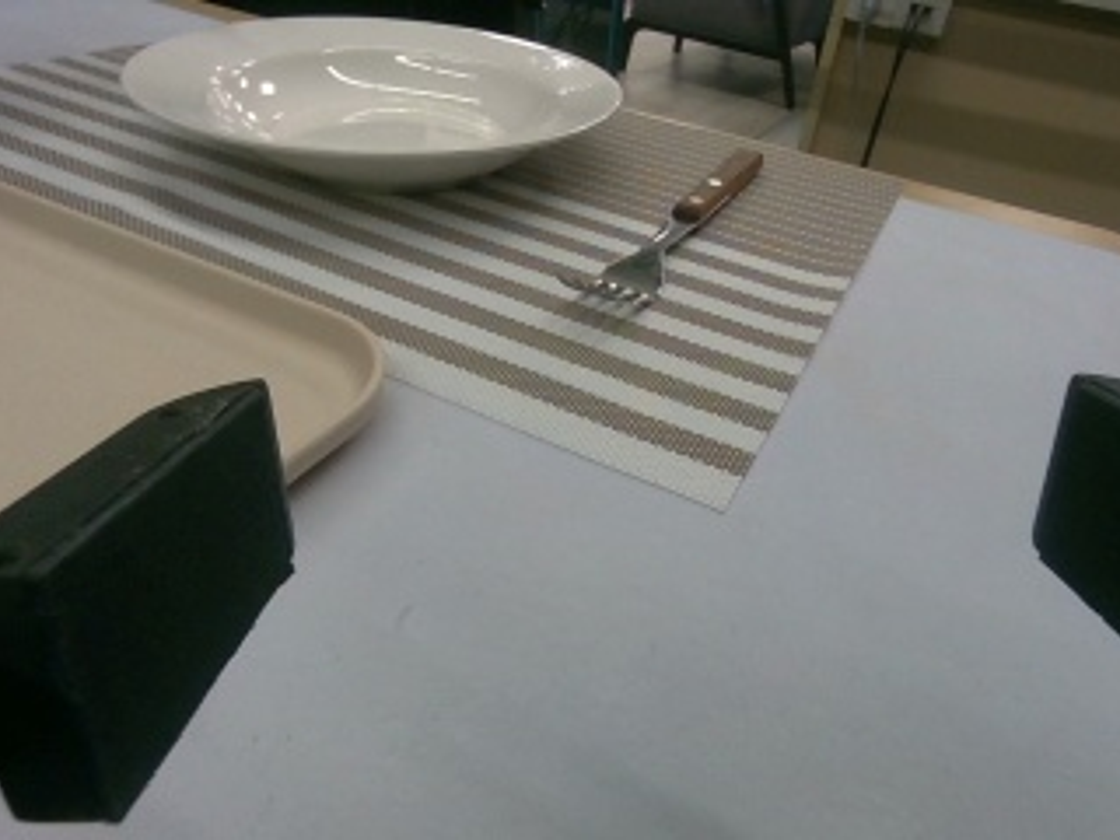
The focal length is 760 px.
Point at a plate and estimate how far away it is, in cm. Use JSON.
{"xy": [390, 106], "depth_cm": 39.5}
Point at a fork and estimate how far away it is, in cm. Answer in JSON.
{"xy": [631, 278], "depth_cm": 28.3}
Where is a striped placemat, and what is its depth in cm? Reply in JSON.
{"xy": [652, 390], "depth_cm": 23.1}
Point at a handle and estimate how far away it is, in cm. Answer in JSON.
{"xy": [698, 204], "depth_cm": 32.8}
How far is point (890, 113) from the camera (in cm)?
142.7
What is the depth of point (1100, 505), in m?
0.086
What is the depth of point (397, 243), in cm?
29.1
